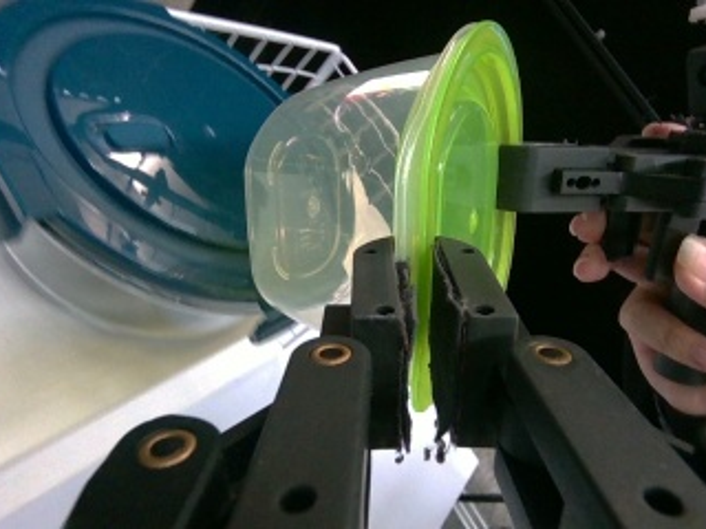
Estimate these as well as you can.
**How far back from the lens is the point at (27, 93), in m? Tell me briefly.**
In camera coordinates, the point at (27, 93) has a depth of 0.157 m.

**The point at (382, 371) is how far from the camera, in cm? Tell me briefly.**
The point at (382, 371) lies at roughly 7.8 cm from the camera.

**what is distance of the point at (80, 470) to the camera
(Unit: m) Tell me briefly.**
The depth of the point at (80, 470) is 0.326 m.

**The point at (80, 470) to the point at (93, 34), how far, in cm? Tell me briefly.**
distance from the point at (80, 470) to the point at (93, 34) is roughly 27.8 cm

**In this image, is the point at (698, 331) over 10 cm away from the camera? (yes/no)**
Yes

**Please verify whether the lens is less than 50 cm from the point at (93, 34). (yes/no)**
Yes

